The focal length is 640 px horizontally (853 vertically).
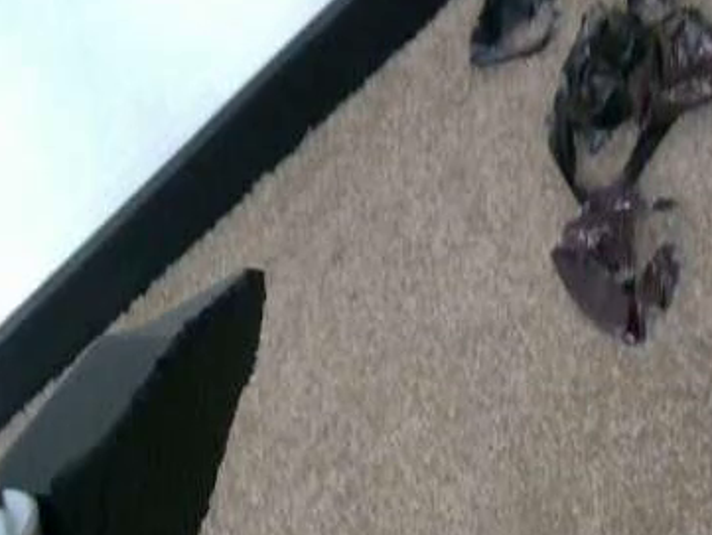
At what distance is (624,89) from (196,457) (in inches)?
11.37

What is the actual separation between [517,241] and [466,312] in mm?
39

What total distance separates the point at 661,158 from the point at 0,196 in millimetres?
383

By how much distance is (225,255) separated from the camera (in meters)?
0.454

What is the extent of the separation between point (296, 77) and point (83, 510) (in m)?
0.369

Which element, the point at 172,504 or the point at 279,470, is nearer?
the point at 172,504

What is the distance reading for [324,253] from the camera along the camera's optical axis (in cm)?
40.6

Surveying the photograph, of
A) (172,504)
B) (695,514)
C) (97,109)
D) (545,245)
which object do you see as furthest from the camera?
(97,109)

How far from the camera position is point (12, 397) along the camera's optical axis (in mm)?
501

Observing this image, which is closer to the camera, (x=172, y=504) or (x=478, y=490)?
(x=172, y=504)

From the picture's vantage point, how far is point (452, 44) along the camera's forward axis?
415 mm

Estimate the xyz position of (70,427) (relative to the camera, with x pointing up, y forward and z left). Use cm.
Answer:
(-1.5, 8.6, 3.5)

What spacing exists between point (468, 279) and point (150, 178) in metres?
0.224

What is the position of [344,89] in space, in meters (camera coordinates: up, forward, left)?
(0.089, 0.442, 0.006)

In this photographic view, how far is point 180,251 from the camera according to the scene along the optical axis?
473 millimetres

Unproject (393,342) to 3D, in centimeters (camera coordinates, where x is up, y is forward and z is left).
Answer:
(-3.1, 35.1, -2.2)

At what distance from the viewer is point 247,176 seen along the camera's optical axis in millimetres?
457

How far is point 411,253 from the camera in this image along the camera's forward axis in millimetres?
368

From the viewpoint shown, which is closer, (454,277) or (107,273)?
(454,277)

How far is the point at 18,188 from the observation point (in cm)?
42.4

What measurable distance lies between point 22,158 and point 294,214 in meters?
0.158

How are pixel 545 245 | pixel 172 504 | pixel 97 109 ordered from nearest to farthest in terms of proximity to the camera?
pixel 172 504 → pixel 545 245 → pixel 97 109

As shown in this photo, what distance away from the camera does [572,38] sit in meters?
0.364
